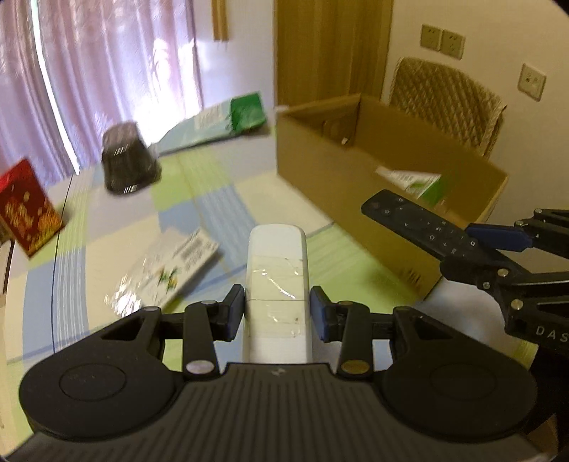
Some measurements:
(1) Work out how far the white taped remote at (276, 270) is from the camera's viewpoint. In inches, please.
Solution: Somewhere near 6.2 inches.
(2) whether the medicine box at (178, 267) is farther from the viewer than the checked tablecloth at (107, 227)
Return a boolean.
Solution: false
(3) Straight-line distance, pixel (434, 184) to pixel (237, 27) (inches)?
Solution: The distance is about 32.7 inches.
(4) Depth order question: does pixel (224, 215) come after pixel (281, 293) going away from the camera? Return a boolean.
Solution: true
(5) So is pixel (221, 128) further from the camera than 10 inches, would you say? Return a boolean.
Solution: true
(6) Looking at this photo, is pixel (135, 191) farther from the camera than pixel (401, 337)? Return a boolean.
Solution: true
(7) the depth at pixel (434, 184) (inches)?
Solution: It's 12.7 inches away.
